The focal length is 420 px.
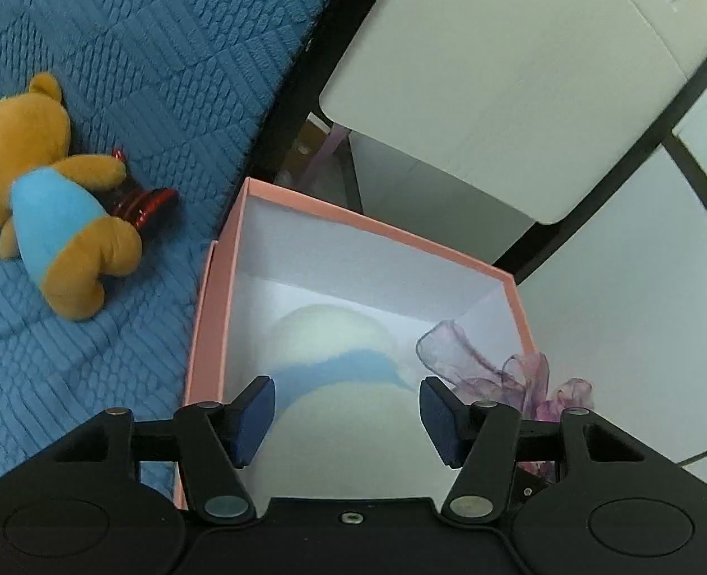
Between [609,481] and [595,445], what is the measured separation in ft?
0.085

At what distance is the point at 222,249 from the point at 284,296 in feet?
0.373

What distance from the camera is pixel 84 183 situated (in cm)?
27.1

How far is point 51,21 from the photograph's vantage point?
220 mm

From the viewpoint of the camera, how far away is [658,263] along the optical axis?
0.400 m

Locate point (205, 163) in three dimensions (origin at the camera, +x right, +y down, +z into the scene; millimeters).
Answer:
(-127, -106, 339)

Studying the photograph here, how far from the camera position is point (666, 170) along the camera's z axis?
0.401 meters

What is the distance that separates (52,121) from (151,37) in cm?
10.7

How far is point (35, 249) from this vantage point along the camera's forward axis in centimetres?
23.9

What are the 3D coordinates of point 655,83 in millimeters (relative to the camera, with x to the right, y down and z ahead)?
(286, -192, 286)

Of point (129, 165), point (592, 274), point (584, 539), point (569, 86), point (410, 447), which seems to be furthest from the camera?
point (592, 274)

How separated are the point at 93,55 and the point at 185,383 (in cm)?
28.3

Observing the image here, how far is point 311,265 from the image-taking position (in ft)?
1.337

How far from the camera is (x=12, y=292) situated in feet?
0.887

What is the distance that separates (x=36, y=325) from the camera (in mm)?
271

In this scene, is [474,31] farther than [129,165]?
No

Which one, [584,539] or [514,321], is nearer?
[584,539]

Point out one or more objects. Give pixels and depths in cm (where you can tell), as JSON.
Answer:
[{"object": "plush", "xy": [336, 372], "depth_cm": 40.9}, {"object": "box", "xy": [207, 312]}]
